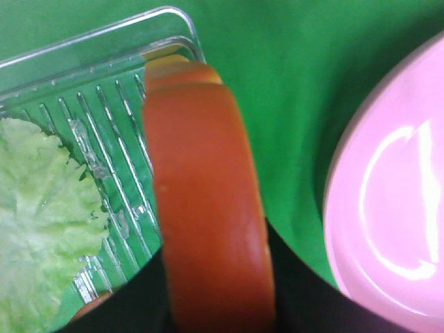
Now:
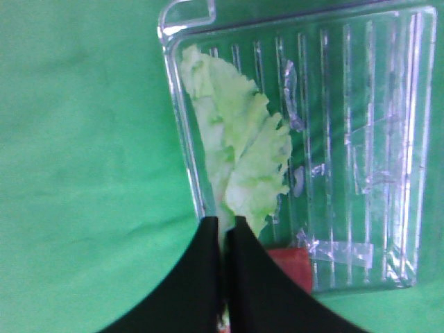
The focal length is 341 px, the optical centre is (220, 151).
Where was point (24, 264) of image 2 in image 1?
out of view
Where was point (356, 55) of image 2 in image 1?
[135, 106]
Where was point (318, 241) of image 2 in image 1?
hidden
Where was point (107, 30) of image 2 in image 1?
out of view
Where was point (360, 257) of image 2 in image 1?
hidden
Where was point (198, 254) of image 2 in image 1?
on the gripper
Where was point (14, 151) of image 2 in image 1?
out of view
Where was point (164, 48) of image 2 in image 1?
out of view
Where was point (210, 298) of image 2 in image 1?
on the gripper
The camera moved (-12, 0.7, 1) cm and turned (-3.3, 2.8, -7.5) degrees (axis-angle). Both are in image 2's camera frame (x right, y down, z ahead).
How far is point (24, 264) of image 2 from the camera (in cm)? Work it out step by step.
Match in image 1: out of view, so can't triangulate
Depth ≈ 22.4 cm
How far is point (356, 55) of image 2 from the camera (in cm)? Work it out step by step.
Match in image 1: (135, 106)
Lens distortion: small
With the camera's turn undone = (135, 106) rotated by (3.3, -2.8, 7.5) degrees = (124, 73)
Parallax in x = 124 − 356 = -232 px
Pixels from centre = 124 − 220 = -96 px
Depth = (focal length × move right − pixels from centre × move ahead) ÷ parallax = (341 × (-12) − (-96) × 1) ÷ (-232) = (-4092 − (-96)) ÷ (-232) = -3996 ÷ (-232) = 17.2 cm
